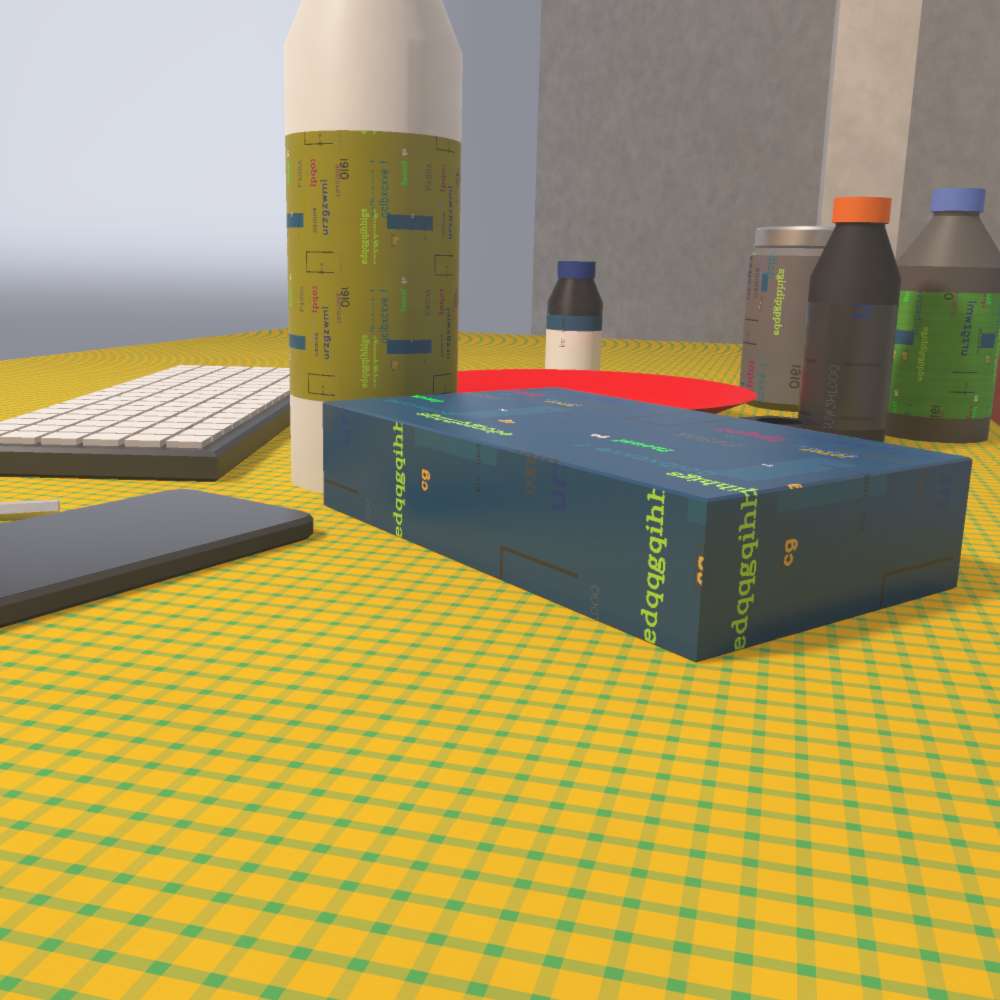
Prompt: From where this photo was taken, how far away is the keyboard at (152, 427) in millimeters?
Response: 516

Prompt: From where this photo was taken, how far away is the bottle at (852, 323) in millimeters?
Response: 568

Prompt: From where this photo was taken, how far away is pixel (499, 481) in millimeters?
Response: 333

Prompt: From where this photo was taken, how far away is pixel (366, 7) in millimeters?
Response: 417

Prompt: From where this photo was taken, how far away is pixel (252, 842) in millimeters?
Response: 184

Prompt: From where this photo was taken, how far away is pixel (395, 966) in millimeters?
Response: 153

